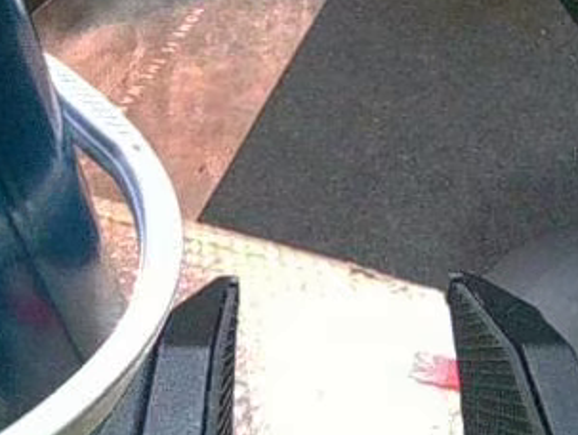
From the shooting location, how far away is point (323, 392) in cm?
31.1

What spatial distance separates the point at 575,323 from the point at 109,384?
1.714 ft

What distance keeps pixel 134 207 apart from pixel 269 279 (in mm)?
149

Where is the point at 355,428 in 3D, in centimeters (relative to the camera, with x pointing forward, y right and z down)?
(29.9, 2.6, 8.1)

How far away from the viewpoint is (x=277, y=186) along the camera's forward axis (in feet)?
2.620

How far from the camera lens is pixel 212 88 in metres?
0.913

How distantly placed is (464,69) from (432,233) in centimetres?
25.6

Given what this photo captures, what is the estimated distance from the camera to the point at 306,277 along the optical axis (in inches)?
14.02

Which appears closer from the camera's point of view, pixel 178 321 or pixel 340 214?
pixel 178 321

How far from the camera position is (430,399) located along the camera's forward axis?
0.304 metres

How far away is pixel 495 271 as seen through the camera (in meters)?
0.655

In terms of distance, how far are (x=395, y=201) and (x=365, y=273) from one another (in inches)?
16.56

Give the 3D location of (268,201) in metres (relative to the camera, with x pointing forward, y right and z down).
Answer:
(0.786, -0.022, -0.017)

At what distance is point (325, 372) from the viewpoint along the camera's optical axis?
31.8 cm

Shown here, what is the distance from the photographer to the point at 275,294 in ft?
1.151

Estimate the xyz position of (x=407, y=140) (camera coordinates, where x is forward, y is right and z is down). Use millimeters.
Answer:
(820, 126, -83)

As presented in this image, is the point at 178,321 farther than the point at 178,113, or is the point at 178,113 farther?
the point at 178,113

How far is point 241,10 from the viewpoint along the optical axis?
1025 mm

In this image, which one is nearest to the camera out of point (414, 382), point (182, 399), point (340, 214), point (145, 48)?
point (182, 399)

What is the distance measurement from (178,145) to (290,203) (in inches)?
6.24

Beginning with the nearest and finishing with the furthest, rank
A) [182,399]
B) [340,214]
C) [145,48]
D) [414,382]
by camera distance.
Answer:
[182,399] < [414,382] < [340,214] < [145,48]

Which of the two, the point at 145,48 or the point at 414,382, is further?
the point at 145,48

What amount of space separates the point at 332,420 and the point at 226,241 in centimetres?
11.5
